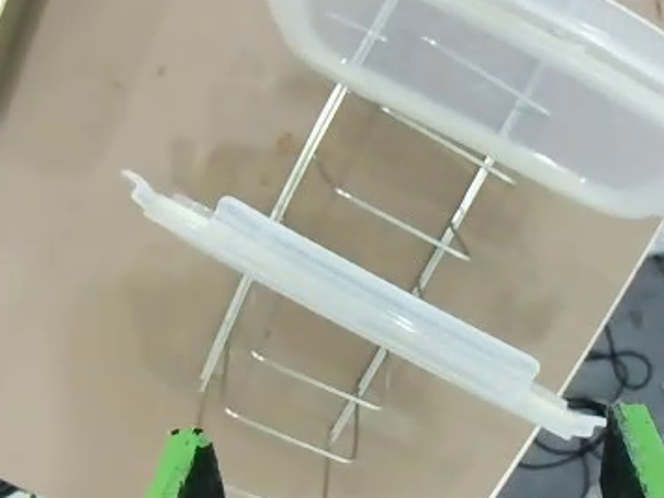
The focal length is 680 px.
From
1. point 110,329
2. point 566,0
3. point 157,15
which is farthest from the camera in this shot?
point 110,329

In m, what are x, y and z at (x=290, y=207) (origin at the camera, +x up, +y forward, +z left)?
(0.023, 0.373, 0.023)

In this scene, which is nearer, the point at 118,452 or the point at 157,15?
the point at 157,15

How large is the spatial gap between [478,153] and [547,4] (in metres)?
0.162

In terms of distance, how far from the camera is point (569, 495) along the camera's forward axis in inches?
60.79

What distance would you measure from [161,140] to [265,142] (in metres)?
0.058

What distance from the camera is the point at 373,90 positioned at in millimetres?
343

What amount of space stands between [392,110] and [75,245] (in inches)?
7.65

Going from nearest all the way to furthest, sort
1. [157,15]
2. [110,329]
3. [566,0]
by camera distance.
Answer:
[566,0], [157,15], [110,329]

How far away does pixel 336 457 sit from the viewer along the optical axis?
0.410 meters

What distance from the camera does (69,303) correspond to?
1.253 ft

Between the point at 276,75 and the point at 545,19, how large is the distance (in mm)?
180

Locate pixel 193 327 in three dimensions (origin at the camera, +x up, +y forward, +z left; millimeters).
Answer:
(-45, 388, 82)

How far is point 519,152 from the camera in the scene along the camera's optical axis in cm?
33.9

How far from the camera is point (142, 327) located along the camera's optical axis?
1.271 ft

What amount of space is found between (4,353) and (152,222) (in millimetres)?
131

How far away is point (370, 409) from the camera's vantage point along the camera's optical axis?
40.5 centimetres

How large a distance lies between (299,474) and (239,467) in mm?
38

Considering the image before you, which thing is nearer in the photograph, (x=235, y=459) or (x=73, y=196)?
(x=73, y=196)

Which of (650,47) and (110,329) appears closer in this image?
(650,47)

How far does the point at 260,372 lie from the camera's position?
1.300 ft

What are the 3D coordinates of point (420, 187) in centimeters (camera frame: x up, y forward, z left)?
(3.4, 37.0, -4.8)

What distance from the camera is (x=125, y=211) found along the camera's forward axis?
371 millimetres
